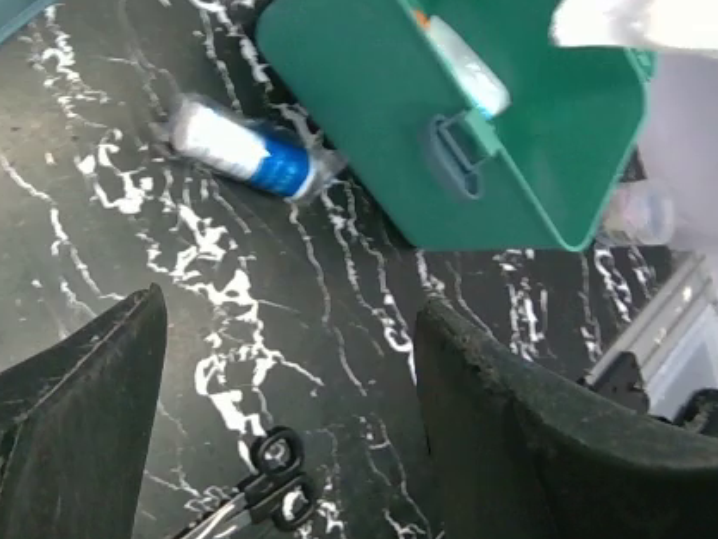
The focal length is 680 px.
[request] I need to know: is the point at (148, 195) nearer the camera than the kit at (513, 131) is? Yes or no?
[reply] Yes
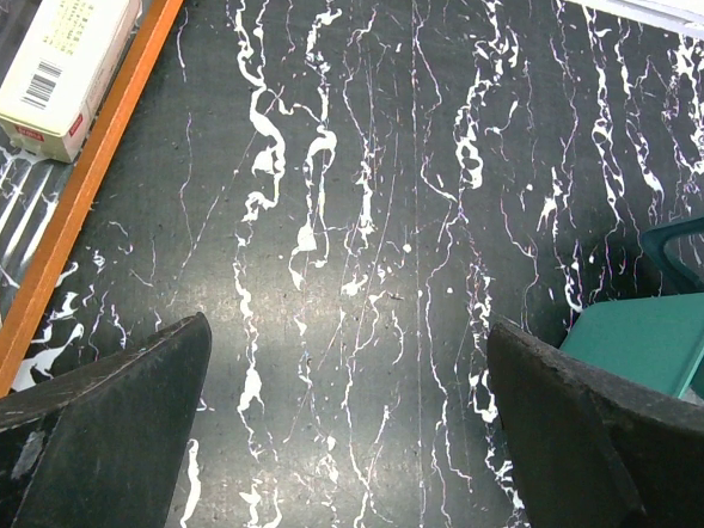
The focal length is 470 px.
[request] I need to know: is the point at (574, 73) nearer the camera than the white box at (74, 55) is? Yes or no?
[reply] No
